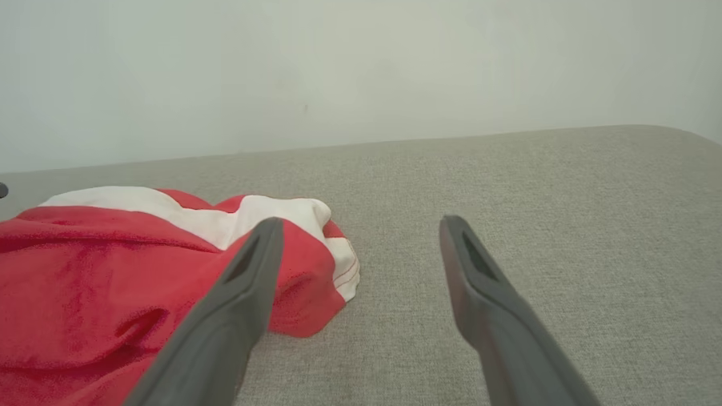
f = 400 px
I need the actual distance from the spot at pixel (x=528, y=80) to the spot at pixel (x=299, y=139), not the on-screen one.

344 millimetres

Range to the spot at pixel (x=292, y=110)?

595 millimetres

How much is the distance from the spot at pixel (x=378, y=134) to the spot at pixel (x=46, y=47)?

497 millimetres

